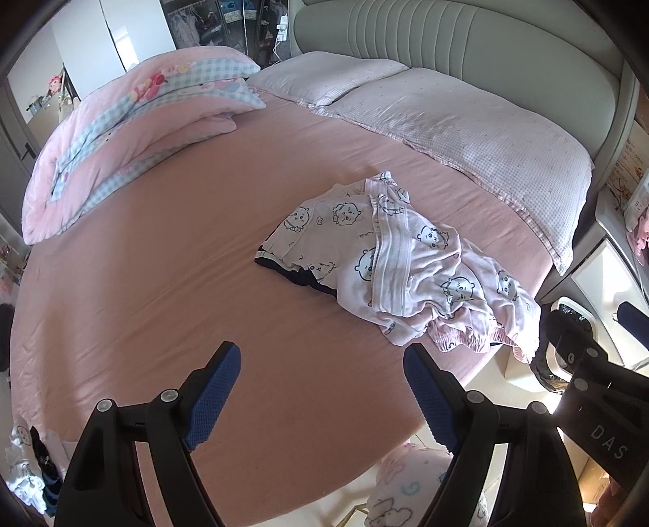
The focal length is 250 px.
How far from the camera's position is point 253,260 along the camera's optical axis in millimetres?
341

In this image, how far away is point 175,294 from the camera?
32.7cm

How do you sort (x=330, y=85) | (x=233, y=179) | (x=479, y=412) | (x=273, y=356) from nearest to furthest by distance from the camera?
1. (x=479, y=412)
2. (x=273, y=356)
3. (x=233, y=179)
4. (x=330, y=85)

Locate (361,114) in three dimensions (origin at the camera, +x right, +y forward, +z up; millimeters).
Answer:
(88, 505, 377)

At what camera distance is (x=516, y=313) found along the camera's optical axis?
0.199 meters

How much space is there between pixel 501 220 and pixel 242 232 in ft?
1.405

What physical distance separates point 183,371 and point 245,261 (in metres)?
0.180

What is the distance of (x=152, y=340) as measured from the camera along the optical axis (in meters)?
0.289

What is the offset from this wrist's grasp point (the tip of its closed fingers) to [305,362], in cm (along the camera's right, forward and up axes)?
(-2.1, 12.6, -6.7)

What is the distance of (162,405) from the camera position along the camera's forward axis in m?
0.062

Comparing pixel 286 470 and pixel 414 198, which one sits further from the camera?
pixel 414 198

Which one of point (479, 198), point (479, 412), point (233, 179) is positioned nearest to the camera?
point (479, 412)

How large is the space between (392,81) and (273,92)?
1.382 feet

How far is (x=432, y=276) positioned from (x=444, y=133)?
1.077 feet

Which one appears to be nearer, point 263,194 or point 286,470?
point 286,470

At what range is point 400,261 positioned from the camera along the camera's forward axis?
0.806 ft

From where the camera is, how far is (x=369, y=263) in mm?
260

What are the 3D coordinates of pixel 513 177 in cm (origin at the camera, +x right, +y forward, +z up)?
(32.9, 30.9, 16.1)

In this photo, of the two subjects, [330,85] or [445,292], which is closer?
[445,292]

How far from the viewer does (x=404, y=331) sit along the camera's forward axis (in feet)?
0.808

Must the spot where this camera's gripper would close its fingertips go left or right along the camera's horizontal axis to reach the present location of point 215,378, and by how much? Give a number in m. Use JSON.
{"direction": "left", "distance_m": 0.044}

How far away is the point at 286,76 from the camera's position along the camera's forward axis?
2.348ft

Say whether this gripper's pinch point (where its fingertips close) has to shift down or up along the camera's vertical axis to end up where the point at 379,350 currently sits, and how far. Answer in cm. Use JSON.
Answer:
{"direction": "down", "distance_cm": 5.3}

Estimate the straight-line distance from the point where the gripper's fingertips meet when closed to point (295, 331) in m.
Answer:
0.156

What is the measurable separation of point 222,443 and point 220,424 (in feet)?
0.079

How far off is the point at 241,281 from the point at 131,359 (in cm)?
23.0

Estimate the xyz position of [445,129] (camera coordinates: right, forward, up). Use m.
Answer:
(0.237, 0.382, 0.275)
